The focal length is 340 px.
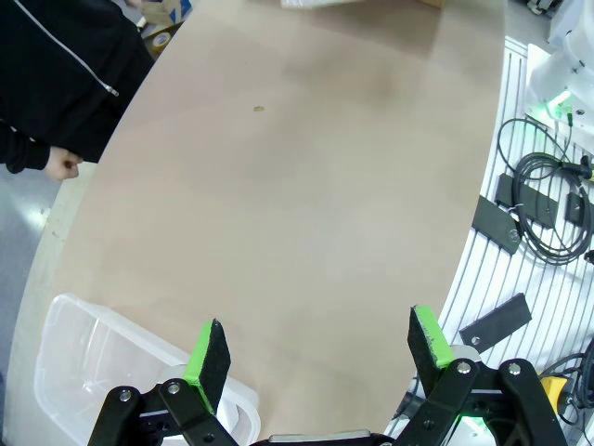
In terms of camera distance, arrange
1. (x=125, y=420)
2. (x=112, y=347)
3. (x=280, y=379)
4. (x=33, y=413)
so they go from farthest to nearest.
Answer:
(x=33, y=413) > (x=112, y=347) > (x=280, y=379) > (x=125, y=420)

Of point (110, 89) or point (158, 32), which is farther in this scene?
point (158, 32)

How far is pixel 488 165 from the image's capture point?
58.5 cm

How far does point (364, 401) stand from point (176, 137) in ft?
1.59

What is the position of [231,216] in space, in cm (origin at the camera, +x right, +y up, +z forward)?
(-9.2, 1.5, 47.3)

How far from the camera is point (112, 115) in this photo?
646mm

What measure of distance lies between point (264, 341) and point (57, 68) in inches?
22.96

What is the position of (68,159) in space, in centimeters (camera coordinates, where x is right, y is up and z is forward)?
(-50.1, 14.8, 60.9)

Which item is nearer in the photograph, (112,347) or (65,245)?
(112,347)

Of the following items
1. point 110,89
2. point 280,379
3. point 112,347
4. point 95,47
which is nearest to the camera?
point 280,379

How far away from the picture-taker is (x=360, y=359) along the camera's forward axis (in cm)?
42.2

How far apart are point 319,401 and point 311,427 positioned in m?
0.04

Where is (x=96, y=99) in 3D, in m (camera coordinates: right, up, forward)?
(-0.399, 0.253, 0.556)

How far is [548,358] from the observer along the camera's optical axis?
50.8 centimetres

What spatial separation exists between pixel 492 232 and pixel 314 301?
1.223 feet

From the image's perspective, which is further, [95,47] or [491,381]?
[95,47]

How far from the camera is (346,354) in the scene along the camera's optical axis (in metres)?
0.42

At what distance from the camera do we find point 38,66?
1.340 feet

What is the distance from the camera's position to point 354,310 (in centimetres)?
43.4

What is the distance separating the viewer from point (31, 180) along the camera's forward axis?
1.57 m

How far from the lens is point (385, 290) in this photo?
0.43m

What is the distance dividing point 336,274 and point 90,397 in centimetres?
45.5

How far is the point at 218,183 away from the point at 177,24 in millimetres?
1706
